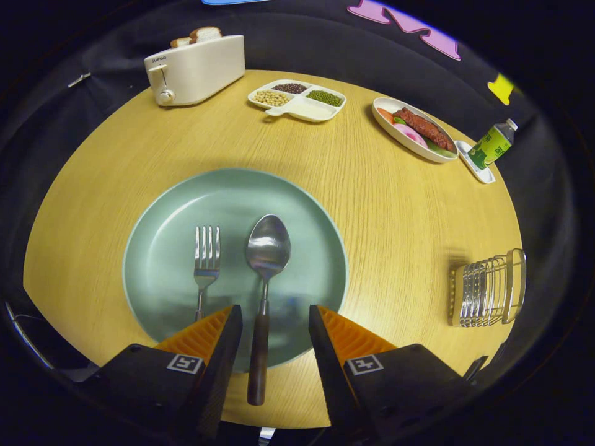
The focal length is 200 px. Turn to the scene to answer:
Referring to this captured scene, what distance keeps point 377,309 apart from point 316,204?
135 millimetres

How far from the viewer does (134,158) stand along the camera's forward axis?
0.217m

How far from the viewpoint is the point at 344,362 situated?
68mm

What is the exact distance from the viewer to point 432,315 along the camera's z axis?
0.178 m

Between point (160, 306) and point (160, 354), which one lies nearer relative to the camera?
point (160, 354)

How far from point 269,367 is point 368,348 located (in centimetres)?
8.7

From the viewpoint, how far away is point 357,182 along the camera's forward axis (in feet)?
0.797

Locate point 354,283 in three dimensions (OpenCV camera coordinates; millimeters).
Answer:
(56, 67, 185)

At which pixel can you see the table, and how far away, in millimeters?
(387, 204), 234 millimeters

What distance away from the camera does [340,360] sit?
2.85 inches

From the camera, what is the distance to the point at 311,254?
7.26 inches

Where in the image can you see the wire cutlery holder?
(486, 288)

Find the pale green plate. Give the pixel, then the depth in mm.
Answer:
(158, 204), 162 mm

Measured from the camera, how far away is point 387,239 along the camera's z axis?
212mm

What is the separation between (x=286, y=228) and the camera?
0.633 feet

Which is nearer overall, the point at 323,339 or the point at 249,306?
the point at 323,339

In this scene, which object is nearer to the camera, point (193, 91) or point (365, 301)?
point (365, 301)

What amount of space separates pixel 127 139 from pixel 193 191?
247 mm

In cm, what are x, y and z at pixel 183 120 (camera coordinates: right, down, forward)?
(-19.0, -20.8, 26.8)

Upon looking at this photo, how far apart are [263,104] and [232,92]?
0.133m
